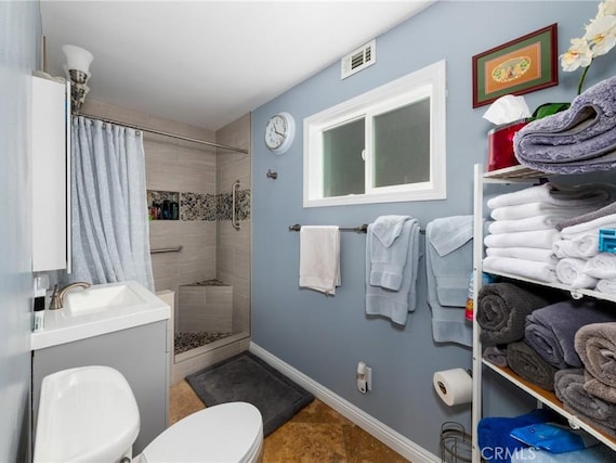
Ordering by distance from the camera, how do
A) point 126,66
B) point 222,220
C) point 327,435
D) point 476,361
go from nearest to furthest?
point 476,361
point 327,435
point 126,66
point 222,220

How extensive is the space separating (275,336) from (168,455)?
1.35 meters

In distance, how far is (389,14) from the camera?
1.31 m

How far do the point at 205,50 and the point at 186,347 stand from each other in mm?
2354

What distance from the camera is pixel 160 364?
122 cm

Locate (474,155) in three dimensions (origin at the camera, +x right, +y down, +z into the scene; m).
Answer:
(0.72, -0.33, 1.12)

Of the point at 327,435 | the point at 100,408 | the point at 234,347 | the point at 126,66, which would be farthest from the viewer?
the point at 234,347

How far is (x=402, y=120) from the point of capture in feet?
4.86

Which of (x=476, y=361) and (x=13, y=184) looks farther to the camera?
(x=476, y=361)

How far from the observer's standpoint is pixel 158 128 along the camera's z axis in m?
2.66

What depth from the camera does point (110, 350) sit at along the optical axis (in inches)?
44.3

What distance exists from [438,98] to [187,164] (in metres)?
2.48

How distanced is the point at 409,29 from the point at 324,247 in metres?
1.26

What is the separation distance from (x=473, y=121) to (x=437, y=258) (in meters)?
0.61

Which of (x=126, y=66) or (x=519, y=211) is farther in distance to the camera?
(x=126, y=66)

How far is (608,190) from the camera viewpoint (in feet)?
2.50

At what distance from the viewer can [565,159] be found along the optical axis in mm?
635

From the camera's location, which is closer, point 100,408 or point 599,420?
point 599,420

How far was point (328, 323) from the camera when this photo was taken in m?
1.79

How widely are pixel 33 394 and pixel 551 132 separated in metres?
1.88

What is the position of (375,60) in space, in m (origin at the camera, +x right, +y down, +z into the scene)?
(0.38, -0.96, 1.47)

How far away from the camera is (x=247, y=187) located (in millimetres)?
2530

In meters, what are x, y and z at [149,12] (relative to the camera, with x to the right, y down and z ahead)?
(-0.79, -1.10, 1.37)
